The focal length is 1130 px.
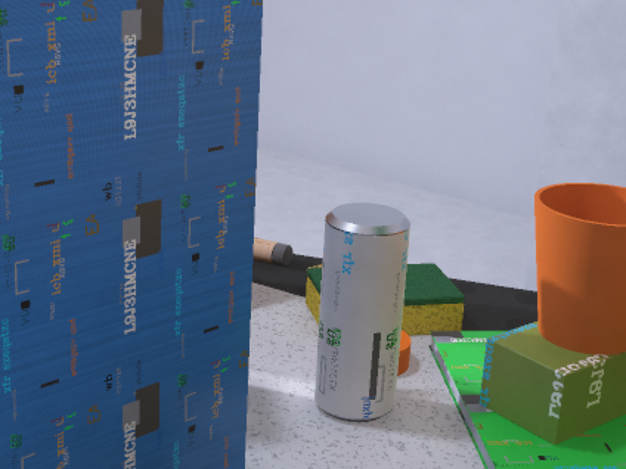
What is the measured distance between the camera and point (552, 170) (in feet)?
7.441

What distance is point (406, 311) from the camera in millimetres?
850

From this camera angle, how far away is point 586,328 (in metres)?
0.697

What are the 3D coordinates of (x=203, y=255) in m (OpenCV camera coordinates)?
(-0.056, 0.011, 0.580)

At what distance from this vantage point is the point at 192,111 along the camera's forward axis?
548 mm

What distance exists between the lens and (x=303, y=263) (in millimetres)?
991

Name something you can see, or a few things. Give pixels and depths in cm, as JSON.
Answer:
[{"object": "cup", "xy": [597, 263], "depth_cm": 67.5}, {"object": "box", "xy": [578, 381], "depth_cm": 68.6}]

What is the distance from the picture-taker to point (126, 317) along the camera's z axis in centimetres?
55.4

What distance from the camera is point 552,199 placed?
732 millimetres

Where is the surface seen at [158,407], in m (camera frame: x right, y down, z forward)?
(-0.080, 0.090, 0.588)

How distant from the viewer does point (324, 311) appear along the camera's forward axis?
2.351ft
